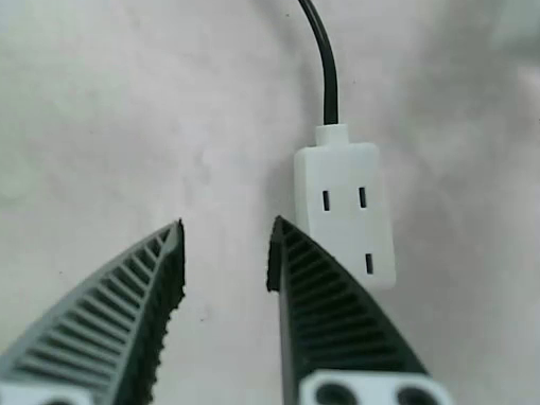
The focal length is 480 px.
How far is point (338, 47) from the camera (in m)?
0.177
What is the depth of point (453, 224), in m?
0.173
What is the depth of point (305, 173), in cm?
16.2
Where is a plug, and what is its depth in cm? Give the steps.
Location: (341, 198)
Edge pixels: (296, 213), (385, 203)
Size in pixels = √((385 − 296)² + (213 − 203)²) = 90 px
True size ≈ 2.9 cm
Depth = focal length × true size ÷ size in pixels = 480 × 2.9 ÷ 90 = 15.5 cm
